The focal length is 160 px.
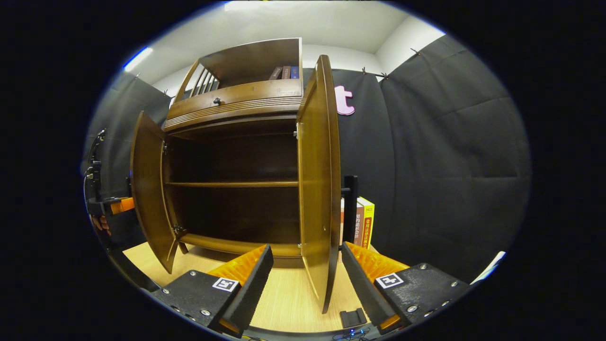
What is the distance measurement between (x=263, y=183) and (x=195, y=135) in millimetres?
432

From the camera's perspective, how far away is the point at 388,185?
0.975m

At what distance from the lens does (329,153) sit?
151 millimetres

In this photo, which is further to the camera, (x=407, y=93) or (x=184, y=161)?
(x=407, y=93)

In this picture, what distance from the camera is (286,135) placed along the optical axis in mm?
738

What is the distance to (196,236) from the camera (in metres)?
0.496

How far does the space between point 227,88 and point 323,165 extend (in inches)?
20.72

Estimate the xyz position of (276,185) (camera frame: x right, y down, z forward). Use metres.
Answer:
(-0.081, 0.038, 0.433)

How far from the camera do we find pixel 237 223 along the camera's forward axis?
75.5cm

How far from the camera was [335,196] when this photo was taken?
5.93 inches

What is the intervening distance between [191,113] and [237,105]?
0.211 metres

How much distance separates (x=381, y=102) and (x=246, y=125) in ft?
3.494

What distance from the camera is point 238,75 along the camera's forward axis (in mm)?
742

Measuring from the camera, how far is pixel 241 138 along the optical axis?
29.38 inches

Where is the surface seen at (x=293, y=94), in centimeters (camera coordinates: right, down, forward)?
(-3.4, -29.8, 43.1)

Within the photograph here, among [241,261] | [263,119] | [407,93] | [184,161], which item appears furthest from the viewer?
[407,93]

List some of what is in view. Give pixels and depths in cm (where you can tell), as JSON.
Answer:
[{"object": "dark handle", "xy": [350, 208], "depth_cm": 18.7}, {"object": "black cloth wall", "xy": [450, 166]}]

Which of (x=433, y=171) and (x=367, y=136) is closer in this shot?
(x=433, y=171)
